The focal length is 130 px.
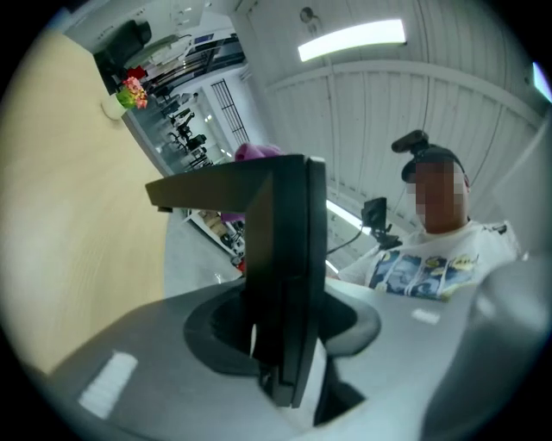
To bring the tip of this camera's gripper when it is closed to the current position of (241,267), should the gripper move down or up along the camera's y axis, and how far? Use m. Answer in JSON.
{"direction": "down", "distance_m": 1.235}

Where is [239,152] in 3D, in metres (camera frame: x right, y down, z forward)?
(-0.053, -0.090, 0.167)

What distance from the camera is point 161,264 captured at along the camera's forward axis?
0.962 feet

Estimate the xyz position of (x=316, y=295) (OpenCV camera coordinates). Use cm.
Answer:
(2.4, 4.8, 7.0)

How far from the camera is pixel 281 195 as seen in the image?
72 mm

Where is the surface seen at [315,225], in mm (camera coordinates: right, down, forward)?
(22, 5, 72)

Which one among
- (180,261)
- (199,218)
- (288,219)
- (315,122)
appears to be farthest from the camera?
(199,218)

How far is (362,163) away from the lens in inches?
64.05

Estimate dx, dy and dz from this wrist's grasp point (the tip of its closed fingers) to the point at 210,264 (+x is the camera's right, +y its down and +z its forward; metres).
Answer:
(-1.142, 0.776, 1.909)

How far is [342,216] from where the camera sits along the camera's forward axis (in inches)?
86.66

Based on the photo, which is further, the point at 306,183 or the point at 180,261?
the point at 180,261

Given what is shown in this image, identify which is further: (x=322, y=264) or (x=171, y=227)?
(x=171, y=227)

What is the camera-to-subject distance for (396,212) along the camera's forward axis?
153.9 cm

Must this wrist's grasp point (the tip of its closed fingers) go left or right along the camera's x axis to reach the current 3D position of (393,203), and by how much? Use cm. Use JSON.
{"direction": "right", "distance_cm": 167.8}

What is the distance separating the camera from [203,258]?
1941 millimetres

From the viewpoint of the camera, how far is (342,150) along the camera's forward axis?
1784mm

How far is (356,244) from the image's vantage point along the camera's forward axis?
9.538 feet

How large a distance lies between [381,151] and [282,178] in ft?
6.36

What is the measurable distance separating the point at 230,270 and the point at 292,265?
302.2cm

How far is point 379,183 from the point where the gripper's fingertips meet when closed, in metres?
2.13

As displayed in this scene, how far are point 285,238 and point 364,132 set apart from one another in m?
1.99

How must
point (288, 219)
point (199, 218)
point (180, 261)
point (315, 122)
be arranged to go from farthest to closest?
point (199, 218), point (315, 122), point (180, 261), point (288, 219)

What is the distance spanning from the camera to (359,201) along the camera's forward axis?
75.60 inches

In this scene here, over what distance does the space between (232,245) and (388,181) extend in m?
3.30

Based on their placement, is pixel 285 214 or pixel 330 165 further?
pixel 330 165

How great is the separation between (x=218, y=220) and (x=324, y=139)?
2.54 m

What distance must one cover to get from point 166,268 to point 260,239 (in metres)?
1.57
